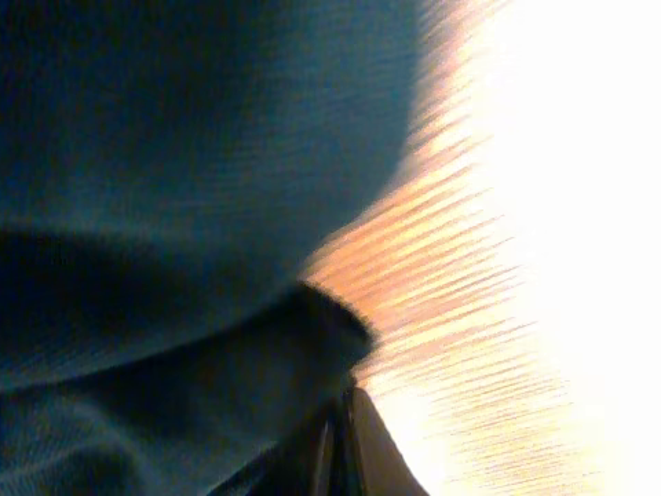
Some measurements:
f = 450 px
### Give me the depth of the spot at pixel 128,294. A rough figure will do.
0.08 m.

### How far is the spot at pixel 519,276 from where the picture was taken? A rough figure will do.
0.08 m.

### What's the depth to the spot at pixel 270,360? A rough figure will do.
0.09 m.

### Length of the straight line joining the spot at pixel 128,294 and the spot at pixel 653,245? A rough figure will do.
0.09 m.

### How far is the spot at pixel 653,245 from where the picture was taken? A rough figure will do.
0.07 m.

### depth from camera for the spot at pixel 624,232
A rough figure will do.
0.07 m.

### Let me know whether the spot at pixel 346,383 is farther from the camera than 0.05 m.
Yep.

